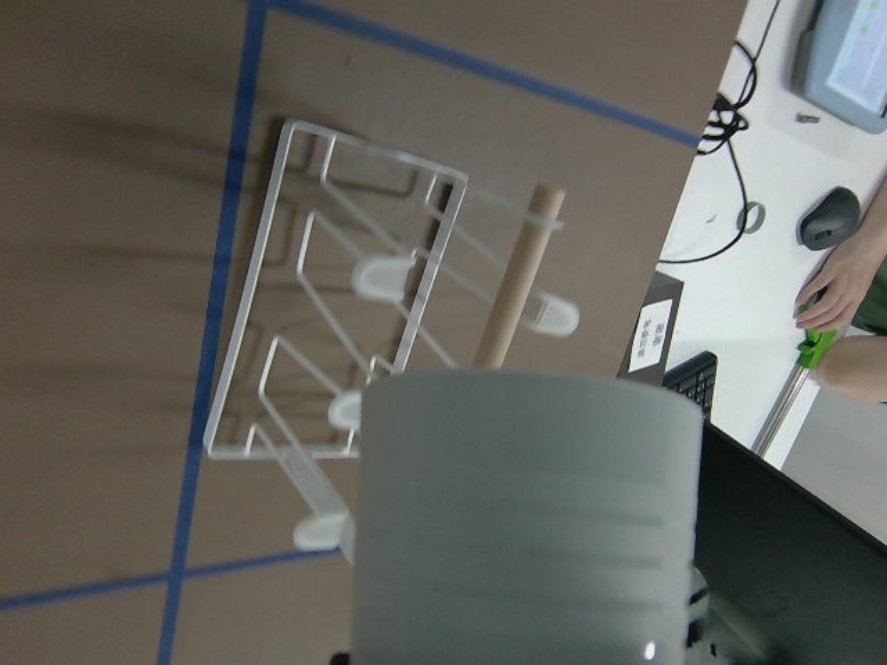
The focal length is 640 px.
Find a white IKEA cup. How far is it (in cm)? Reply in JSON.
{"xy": [528, 498], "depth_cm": 9.8}
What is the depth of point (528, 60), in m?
0.447
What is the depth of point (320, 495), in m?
0.307
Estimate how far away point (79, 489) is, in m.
0.402
